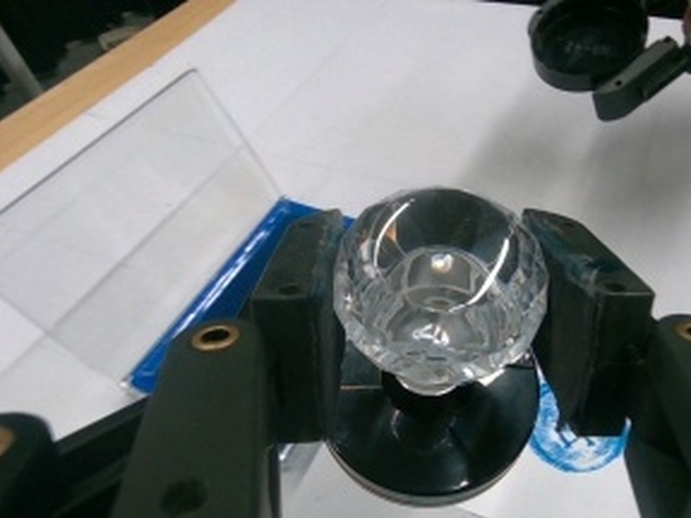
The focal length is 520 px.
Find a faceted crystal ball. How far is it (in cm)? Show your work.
Pixel: (437, 267)
Endpoints: (378, 203), (502, 368)
Size in pixels = sqrt((502 - 378)^2 + (368 - 203)^2) = 206 px
True size ≈ 4.0 cm
Depth = focal length * true size / size in pixels = 520 * 4.0 / 206 = 10.1 cm
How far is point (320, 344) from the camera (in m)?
0.082
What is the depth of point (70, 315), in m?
0.222
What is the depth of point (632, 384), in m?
0.084
